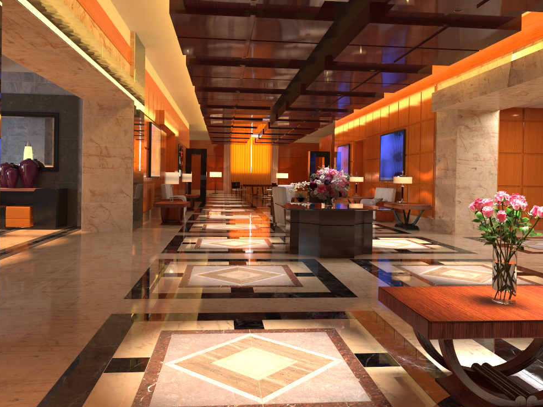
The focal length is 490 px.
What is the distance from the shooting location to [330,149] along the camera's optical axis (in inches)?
1012

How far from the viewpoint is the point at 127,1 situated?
8.25 meters

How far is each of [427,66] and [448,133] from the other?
6.57 ft

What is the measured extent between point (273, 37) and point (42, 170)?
6650 millimetres

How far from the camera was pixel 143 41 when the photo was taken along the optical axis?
10.7m

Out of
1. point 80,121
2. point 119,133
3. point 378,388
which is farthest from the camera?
point 80,121

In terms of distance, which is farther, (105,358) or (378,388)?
(105,358)

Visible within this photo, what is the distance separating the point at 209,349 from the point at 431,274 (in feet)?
12.2

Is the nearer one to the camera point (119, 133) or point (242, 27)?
point (242, 27)

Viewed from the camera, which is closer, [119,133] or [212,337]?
[212,337]

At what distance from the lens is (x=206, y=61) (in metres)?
9.08

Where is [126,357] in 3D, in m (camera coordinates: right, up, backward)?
(-0.94, -1.00, -3.21)

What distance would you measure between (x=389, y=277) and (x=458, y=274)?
38.9 inches

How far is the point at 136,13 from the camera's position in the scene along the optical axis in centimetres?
887

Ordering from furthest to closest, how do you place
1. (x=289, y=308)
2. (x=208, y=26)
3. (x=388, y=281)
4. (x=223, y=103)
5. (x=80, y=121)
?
(x=223, y=103) → (x=80, y=121) → (x=208, y=26) → (x=388, y=281) → (x=289, y=308)

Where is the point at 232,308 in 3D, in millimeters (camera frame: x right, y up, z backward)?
(-346, -943, -4418)

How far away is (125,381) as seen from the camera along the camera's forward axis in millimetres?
2840

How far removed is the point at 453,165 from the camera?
10.7 meters

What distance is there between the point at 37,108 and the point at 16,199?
83.2 inches

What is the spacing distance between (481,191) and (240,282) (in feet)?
23.7

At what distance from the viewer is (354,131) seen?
1861cm

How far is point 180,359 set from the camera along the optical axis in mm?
3190

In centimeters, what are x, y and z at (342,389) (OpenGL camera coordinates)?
(40, -104, -279)
